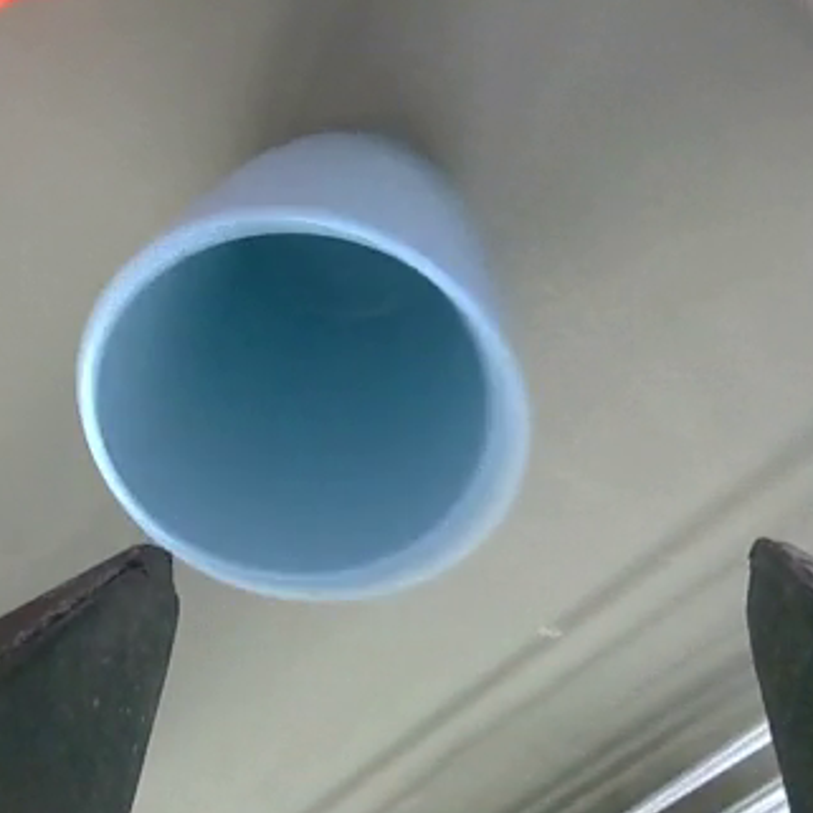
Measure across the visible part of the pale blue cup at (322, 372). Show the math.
Real span ~ 7.9 cm
Endpoints: (93, 449), (496, 314)
Apparent span = sqrt((496 - 93)**2 + (449 - 314)**2) = 425 px
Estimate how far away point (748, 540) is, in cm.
33.1
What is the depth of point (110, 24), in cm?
25.1
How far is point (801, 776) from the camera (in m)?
0.126
